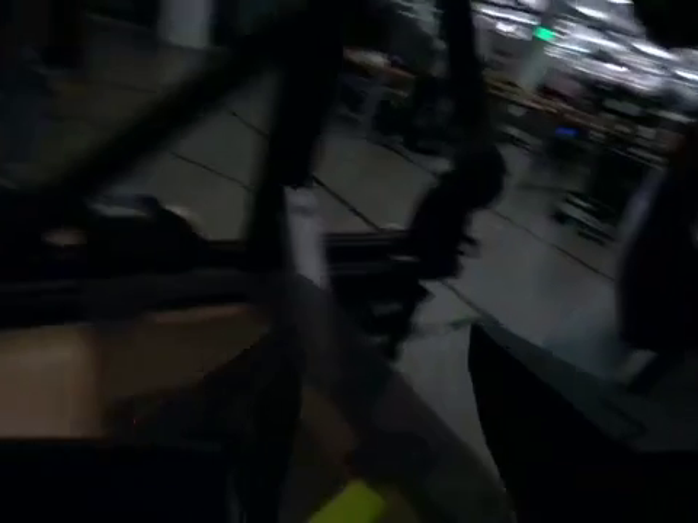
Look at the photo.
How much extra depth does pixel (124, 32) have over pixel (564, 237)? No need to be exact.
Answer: 2 ft.
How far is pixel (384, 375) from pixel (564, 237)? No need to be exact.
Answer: 13 ft.
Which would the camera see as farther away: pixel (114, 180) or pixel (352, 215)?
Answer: Pixel (352, 215).
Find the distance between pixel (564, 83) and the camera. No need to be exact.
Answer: 12 ft.
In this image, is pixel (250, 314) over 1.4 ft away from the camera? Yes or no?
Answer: No.
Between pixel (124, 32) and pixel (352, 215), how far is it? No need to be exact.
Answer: 11 ft.
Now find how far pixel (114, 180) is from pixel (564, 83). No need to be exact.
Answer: 14 ft.
